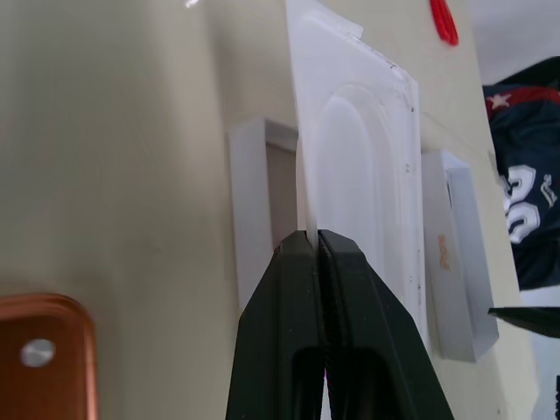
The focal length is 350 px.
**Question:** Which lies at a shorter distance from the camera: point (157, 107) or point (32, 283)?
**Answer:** Depth-wise, of point (157, 107) and point (32, 283), the nearer is point (32, 283).

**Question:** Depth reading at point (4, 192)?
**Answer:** The range from the camera to point (4, 192) is 9.6 cm.

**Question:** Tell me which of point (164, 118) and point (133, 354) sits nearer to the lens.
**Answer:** Of point (164, 118) and point (133, 354), the lower depth value goes to point (133, 354).

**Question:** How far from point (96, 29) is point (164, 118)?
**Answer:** The straight-line distance between point (164, 118) and point (96, 29) is 3.8 cm.

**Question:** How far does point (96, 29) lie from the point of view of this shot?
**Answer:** The range from the camera to point (96, 29) is 12.4 cm.

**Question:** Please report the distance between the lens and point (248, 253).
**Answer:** Point (248, 253) lies at roughly 15.7 cm from the camera.

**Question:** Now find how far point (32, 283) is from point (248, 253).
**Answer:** Taking depth into account, point (248, 253) and point (32, 283) are 8.2 cm apart.

